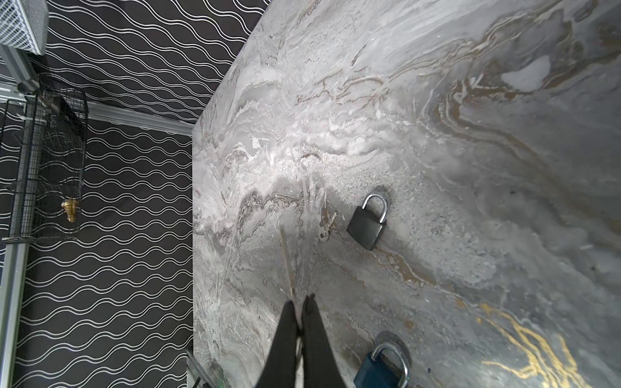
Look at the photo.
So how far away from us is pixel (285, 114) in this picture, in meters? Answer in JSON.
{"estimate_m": 0.34}
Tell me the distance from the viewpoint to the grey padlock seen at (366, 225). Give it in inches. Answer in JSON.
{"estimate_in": 8}
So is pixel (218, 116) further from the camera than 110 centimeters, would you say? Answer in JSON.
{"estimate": false}
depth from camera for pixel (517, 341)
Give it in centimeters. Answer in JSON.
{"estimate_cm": 13}
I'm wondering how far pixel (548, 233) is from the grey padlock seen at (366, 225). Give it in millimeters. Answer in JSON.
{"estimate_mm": 115}
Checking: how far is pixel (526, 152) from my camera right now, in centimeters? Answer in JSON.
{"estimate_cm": 13}
